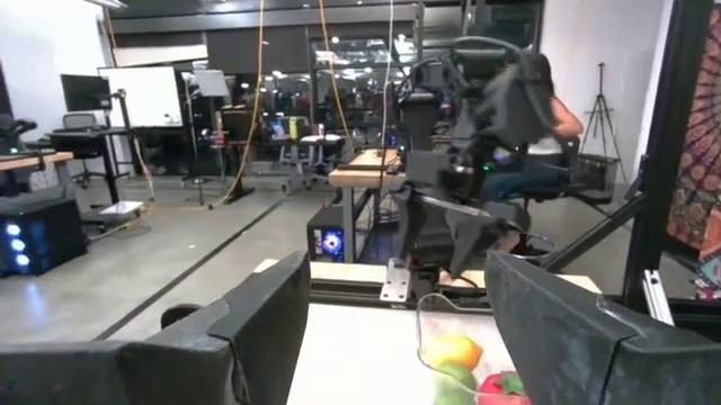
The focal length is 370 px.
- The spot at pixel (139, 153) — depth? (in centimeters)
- approx. 488.6 centimeters
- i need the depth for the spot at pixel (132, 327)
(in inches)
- approx. 83.4 inches
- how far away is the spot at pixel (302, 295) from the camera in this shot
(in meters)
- approx. 0.095 meters
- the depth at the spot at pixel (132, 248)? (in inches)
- approx. 129.9 inches
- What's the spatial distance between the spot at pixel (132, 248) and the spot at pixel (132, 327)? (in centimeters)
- approx. 144.2 centimeters
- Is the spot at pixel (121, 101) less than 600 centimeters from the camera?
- yep
